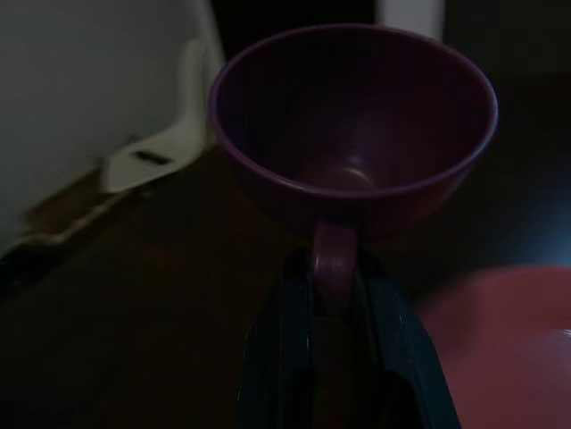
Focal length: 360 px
For this image, determine the depth of pixel (x=451, y=301). Report lengths in millimetres. 231 millimetres
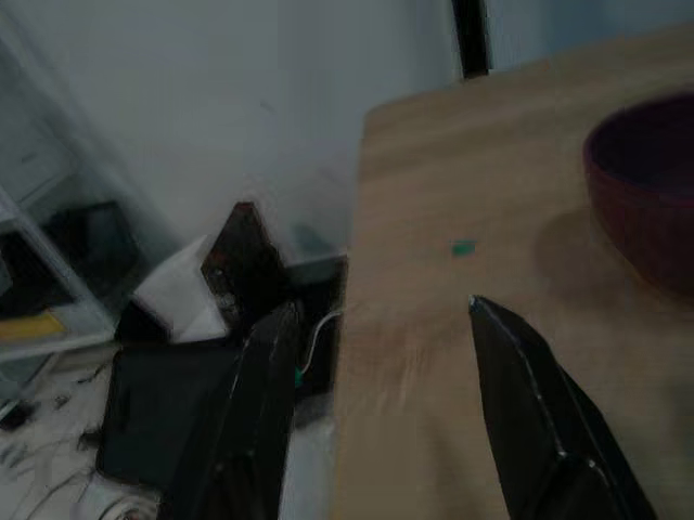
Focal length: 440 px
For this image, determine the depth of pixel (x=54, y=255). Report lengths in millimetres. 1081 millimetres
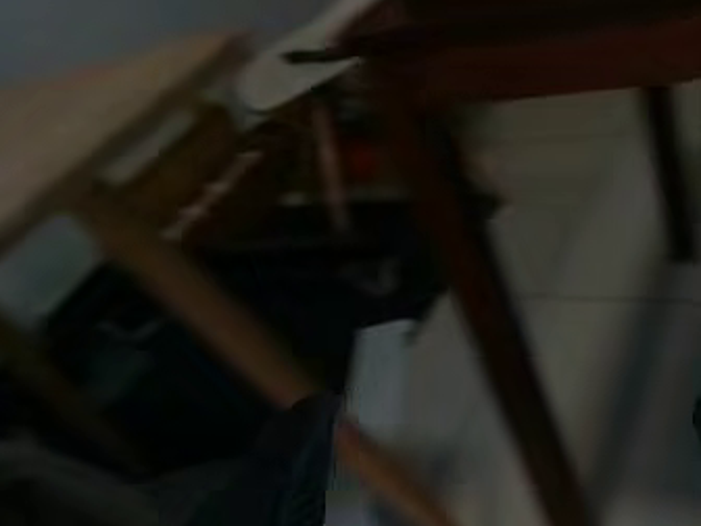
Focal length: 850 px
For this image, determine the depth of pixel (x=128, y=257). Report lengths in millimetres. 726 millimetres
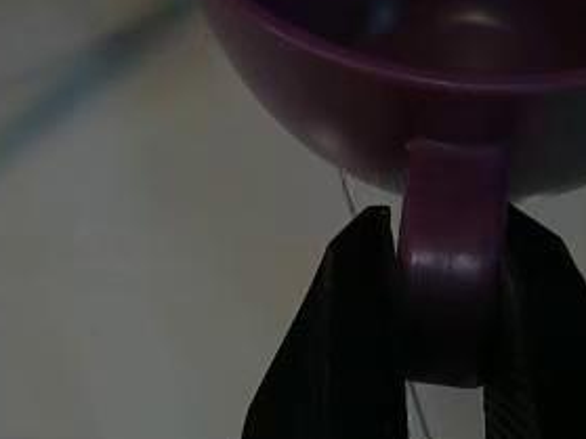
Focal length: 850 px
For this image, determine the depth of pixel (x=578, y=34). Report lengths in millimetres. 156 millimetres
